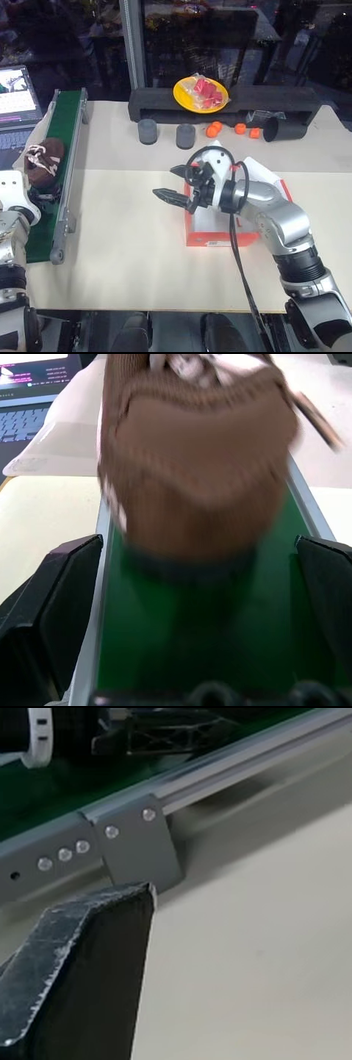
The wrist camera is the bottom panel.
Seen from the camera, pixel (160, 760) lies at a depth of 36 cm.
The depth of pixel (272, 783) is 44 cm.
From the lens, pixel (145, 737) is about 34 cm away.
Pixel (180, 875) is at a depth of 37 cm.
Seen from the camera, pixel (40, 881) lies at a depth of 33 cm.
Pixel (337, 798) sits 41 cm from the camera.
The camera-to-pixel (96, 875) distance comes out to 38 cm.
